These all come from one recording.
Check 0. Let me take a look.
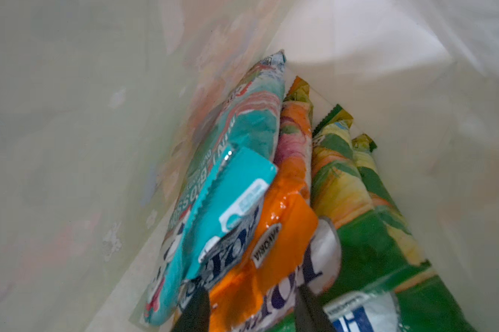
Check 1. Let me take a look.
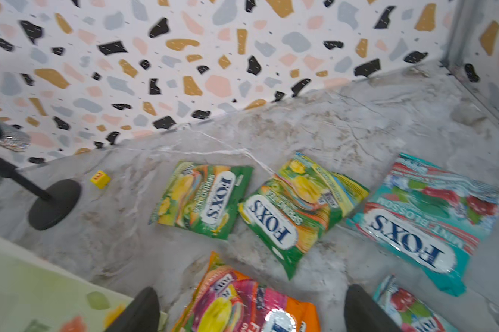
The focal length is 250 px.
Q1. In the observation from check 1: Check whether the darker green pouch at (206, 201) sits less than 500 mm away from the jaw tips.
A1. yes

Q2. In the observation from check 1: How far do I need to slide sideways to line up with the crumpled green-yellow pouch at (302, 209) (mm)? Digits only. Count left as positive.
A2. -76

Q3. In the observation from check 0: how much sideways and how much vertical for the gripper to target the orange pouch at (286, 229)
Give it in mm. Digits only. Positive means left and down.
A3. [-16, -12]

